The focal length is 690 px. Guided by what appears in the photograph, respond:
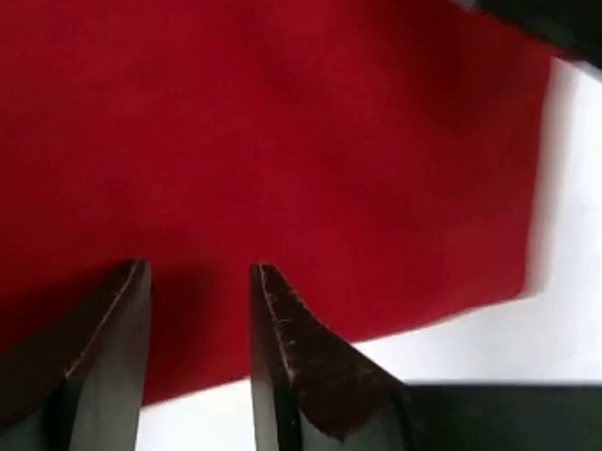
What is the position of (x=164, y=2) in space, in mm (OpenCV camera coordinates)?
(-30, -50, 150)

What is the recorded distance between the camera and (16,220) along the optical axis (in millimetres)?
141

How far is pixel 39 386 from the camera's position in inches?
3.11

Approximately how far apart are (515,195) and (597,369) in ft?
0.65

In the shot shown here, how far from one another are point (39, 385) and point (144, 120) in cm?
8.6

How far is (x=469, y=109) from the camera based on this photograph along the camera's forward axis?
0.725 ft

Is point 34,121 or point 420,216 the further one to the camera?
point 420,216

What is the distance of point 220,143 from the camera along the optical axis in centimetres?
16.9

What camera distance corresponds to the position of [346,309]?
0.21 metres

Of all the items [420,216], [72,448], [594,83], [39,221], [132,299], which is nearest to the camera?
[72,448]

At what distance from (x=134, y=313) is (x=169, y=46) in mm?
64

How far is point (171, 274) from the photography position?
0.17 meters

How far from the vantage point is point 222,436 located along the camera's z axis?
20.4 cm

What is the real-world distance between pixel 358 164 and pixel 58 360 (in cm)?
12.5

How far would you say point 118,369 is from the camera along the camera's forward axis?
0.11 m

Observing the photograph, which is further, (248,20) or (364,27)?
(364,27)

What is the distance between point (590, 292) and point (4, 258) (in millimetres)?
308

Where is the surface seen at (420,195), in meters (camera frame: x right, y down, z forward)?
(0.036, -0.009, 0.217)

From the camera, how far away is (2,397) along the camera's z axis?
0.245 feet

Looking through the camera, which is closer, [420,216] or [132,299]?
[132,299]

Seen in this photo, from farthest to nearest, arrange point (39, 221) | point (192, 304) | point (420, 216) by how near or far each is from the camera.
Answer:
point (420, 216)
point (192, 304)
point (39, 221)

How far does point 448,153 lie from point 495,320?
0.11 metres

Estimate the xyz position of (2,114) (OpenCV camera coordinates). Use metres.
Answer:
(-0.060, -0.022, 0.132)
